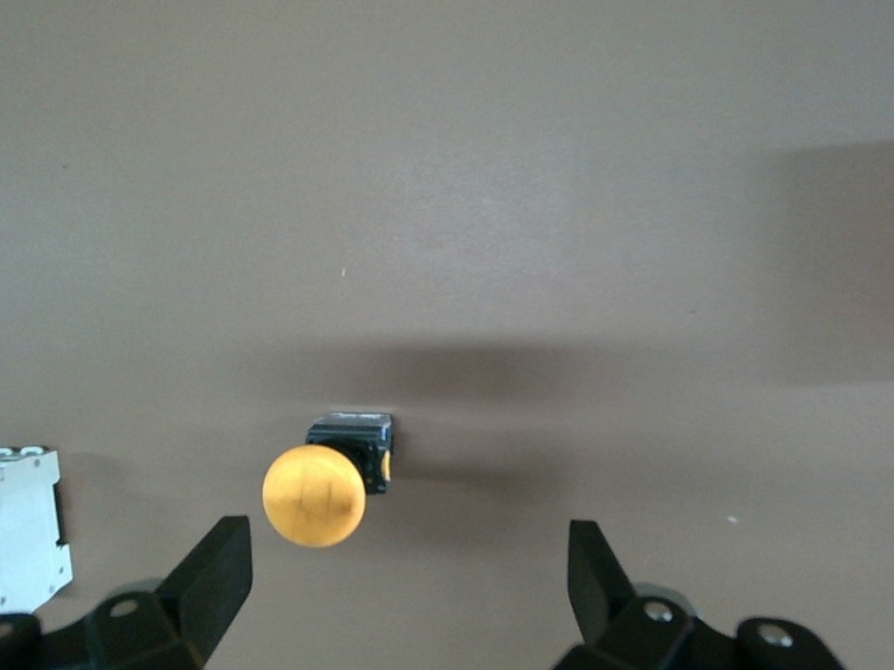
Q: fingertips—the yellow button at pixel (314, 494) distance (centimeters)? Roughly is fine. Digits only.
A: 5
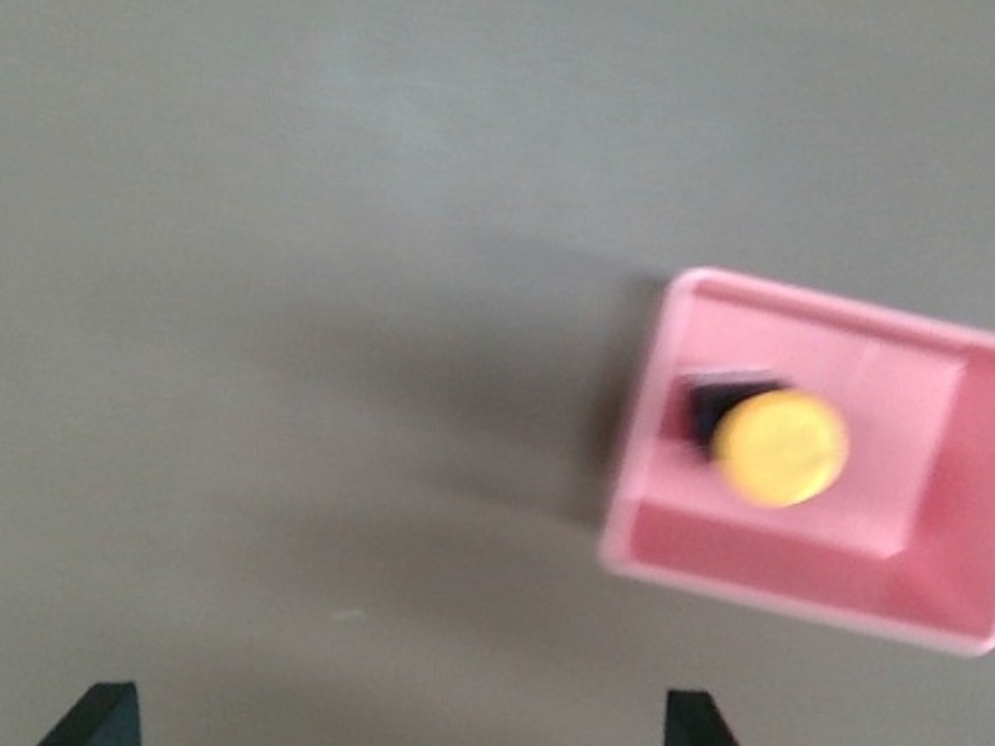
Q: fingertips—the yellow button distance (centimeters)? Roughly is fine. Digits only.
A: 17
